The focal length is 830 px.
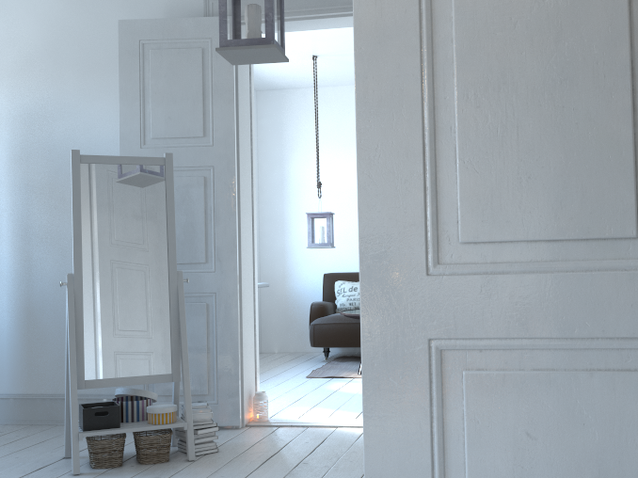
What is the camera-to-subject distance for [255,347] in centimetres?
506

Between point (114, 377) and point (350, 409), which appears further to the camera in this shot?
point (350, 409)

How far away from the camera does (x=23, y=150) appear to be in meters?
5.18

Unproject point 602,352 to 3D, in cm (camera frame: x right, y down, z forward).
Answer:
(49, 19, 141)

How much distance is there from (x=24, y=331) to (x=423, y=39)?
4243mm

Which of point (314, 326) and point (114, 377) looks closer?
point (114, 377)

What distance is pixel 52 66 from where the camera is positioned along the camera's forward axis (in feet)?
16.9

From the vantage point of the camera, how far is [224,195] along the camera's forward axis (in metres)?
4.76

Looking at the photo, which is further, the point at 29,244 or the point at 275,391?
the point at 275,391

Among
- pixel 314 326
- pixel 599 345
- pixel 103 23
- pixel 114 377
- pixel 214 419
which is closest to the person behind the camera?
pixel 599 345

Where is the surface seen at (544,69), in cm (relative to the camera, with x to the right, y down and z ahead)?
(39, -30, 144)

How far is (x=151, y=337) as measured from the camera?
4096 millimetres

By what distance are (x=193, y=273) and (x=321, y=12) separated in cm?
164

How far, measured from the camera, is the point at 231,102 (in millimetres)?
4774

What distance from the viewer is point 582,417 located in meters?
1.41

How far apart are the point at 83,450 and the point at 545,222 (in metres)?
3.47

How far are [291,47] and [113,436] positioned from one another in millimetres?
4151

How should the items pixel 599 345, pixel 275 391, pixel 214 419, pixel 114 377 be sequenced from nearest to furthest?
pixel 599 345, pixel 114 377, pixel 214 419, pixel 275 391

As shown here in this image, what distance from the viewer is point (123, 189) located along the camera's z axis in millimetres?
4146

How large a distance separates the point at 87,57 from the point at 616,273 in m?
4.31

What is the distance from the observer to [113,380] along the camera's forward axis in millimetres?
3998

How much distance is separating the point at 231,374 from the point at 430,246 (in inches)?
134

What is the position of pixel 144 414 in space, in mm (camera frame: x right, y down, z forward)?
(-843, 849, 4091)
